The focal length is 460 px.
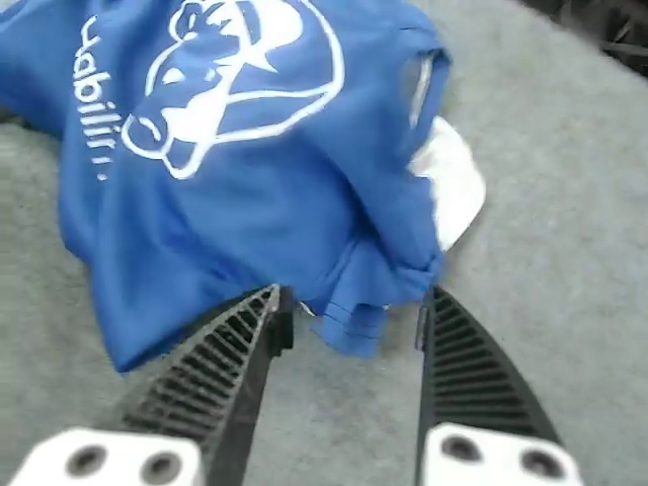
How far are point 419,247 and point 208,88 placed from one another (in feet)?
0.453

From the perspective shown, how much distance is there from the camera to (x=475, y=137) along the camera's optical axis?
33.6cm

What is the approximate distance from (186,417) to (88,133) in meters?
0.199

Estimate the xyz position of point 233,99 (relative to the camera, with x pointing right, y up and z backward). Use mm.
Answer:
(-41, 66, -221)

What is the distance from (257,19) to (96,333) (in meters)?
0.193

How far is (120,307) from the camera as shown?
21.3 cm

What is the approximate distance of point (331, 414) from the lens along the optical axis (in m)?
0.264

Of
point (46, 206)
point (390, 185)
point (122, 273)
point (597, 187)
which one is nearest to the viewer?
point (122, 273)

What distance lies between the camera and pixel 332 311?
0.236 meters

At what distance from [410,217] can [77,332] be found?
0.197 metres

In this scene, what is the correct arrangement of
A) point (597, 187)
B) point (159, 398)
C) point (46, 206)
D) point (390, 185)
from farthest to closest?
point (597, 187), point (46, 206), point (390, 185), point (159, 398)

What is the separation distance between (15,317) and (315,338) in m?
0.169

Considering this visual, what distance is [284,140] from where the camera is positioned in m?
0.220

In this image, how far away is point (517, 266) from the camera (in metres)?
0.308

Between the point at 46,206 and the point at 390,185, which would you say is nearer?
the point at 390,185

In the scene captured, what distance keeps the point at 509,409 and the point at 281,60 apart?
19.4cm

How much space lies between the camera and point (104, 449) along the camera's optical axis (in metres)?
0.071

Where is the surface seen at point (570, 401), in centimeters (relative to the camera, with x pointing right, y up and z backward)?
(15.6, -10.2, -28.6)

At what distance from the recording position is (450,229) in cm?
30.8

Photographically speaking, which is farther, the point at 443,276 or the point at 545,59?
the point at 545,59

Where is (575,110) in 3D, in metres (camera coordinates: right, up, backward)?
(0.198, 0.097, -0.355)

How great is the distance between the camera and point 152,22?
252 mm
